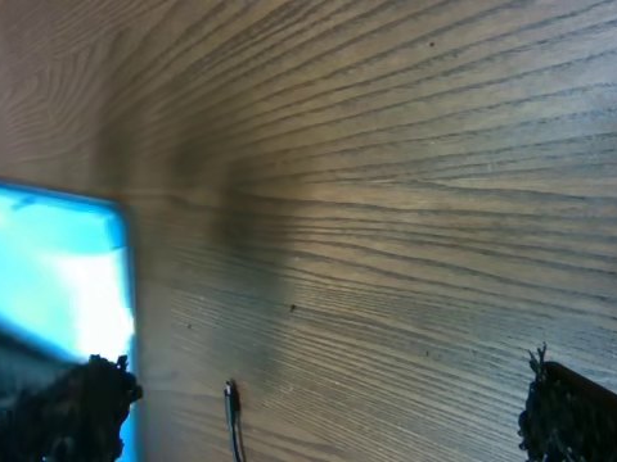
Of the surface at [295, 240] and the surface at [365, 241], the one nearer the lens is the surface at [365, 241].
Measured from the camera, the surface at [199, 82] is 26.8 cm away.
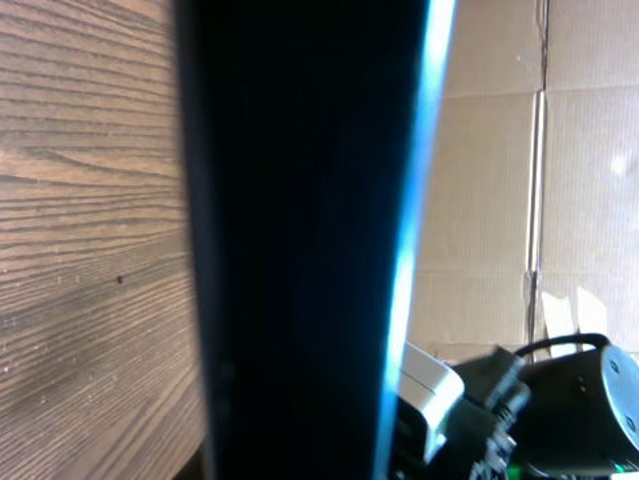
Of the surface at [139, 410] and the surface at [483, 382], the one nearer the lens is the surface at [483, 382].
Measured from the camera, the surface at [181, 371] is 33.1 cm away.
